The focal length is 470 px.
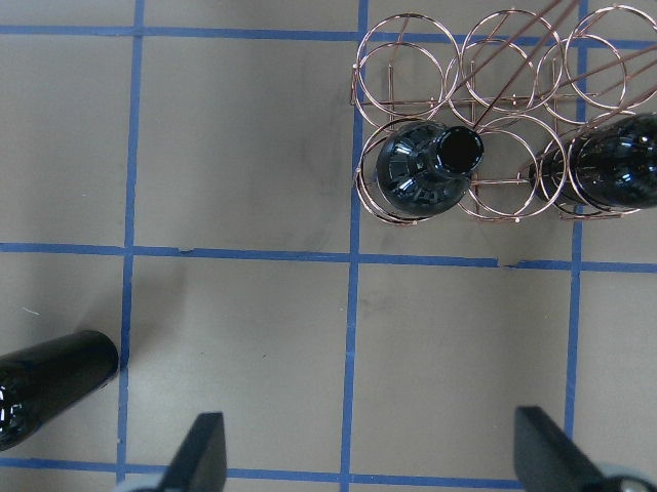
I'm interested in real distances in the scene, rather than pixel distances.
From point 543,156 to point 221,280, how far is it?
1.152 ft

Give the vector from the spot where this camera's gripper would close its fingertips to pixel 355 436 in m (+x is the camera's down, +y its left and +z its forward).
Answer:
(0.150, -0.012, 0.354)

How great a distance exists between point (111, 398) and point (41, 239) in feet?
0.624

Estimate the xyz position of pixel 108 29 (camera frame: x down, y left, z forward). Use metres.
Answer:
(-0.233, 0.246, 0.513)

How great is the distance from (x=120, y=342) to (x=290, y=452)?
0.220m

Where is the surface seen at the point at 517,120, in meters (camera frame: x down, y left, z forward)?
(-0.130, -0.194, 0.503)

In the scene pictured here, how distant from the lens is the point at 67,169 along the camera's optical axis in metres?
0.516

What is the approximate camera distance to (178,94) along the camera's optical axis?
20.19 inches

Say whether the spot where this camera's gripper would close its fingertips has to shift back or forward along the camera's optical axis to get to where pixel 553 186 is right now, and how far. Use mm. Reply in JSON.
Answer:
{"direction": "forward", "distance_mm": 277}

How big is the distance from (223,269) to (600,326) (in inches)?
16.15

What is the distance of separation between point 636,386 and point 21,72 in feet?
2.464

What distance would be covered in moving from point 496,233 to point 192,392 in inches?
14.62

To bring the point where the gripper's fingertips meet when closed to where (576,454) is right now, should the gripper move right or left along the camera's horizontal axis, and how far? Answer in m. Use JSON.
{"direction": "right", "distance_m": 0.048}

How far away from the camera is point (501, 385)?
51.0 centimetres

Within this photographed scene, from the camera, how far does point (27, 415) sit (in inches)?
14.25

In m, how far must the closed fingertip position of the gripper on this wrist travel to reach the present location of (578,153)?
0.330

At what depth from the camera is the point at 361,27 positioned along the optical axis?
0.510 meters

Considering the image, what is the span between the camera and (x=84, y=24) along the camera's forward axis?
20.22 inches

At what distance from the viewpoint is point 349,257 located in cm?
51.2

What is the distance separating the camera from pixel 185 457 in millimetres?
117

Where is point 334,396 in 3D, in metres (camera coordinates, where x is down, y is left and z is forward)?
(0.166, 0.001, 0.514)

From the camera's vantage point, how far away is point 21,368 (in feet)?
1.234
